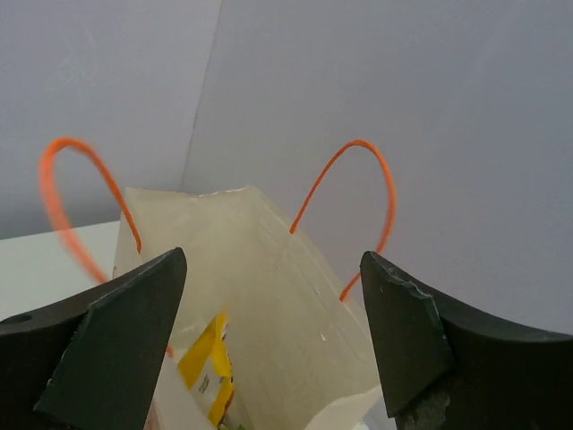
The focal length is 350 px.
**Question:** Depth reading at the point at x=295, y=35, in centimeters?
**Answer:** 45.9 centimeters.

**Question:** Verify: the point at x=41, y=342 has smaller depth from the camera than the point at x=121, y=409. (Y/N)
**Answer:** Y.

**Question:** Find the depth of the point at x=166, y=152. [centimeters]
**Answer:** 65.1 centimeters.

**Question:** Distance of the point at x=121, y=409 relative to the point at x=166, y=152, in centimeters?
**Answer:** 61.1 centimeters.

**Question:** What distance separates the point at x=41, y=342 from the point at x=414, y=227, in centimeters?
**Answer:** 36.9 centimeters.

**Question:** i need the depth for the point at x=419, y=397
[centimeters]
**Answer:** 8.7 centimeters.

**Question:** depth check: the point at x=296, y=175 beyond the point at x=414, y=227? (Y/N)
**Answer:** Y.

